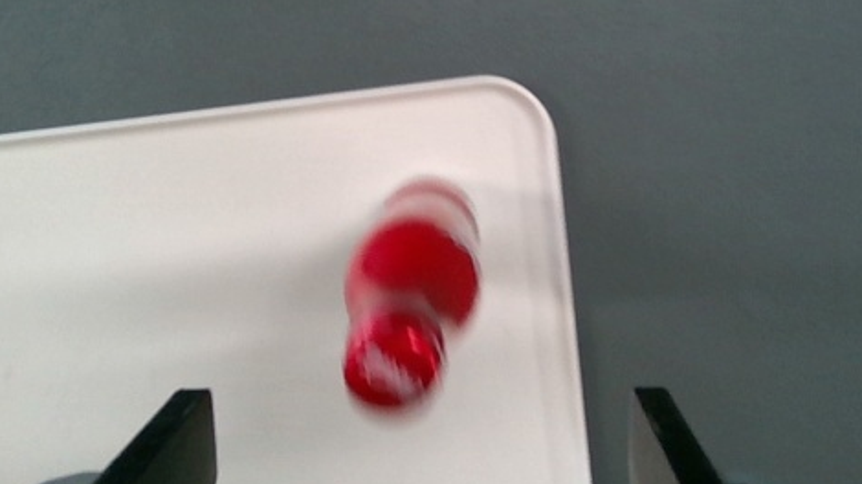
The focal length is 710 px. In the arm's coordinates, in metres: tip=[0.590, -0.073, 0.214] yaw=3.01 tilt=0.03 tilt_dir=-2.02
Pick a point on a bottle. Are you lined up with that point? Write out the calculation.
Bottle: pixel (409, 310)
Spot straight below the gripper: (423, 340)
Error right in the image ~ -0.005 m
Error up in the image ~ 0.005 m
Image right, in the arm's axes = (cos(yaw), sin(yaw)) = (cos(3.01), sin(3.01)) = (-0.991, 0.131)
Image up, in the arm's axes = (-sin(yaw), cos(yaw)) = (-0.131, -0.991)
Move = error right * image right + error up * image up = -0.005 * (-0.991, 0.131) + 0.005 * (-0.131, -0.991) = (0.004, -0.006) m
Goal = tip + move = (0.590, -0.073) + (0.004, -0.006) = (0.594, -0.079) m
Distance to move = sqrt(0.004**2 + (-0.006)**2) = 0.007 m
Lined up (within 0.02 m)? 0.007 < 0.02, so yes
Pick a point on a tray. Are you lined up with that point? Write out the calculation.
Tray: pixel (85, 268)
Spot straight below the gripper: (423, 340)
Error right in the image ~ -0.189 m
Error up in the image ~ -0.023 m, ignoring height (the point only appears above the landing spot because of the viewpoint)
Image right, in the arm's axes = (cos(yaw), sin(yaw)) = (cos(3.01), sin(3.01)) = (-0.991, 0.131)
Image up, in the arm's axes = (-sin(yaw), cos(yaw)) = (-0.131, -0.991)
Move = error right * image right + error up * image up = -0.189 * (-0.991, 0.131) + (-0.023) * (-0.131, -0.991) = (0.190, -0.002) m
Goal = tip + move = (0.590, -0.073) + (0.190, -0.002) = (0.780, -0.075) m
Distance to move = sqrt(0.190**2 + (-0.002)**2) = 0.190 m
Lined up (within 0.02 m)? 0.190 >= 0.02, so no
